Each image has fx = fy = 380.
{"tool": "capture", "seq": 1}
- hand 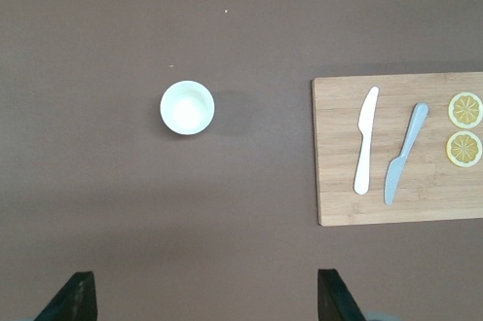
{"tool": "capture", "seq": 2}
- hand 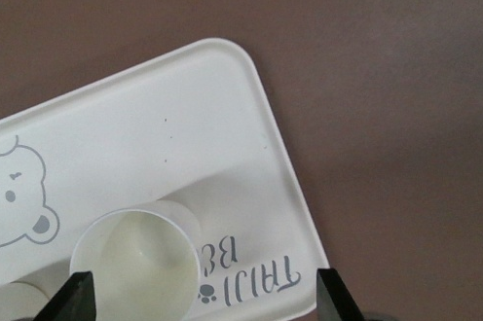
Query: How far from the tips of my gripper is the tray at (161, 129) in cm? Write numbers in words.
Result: fifteen centimetres
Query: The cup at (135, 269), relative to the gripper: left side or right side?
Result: left
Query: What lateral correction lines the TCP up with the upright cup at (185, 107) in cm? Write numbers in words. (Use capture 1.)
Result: five centimetres to the left
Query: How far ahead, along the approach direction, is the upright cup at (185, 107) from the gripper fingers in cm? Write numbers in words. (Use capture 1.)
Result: forty centimetres
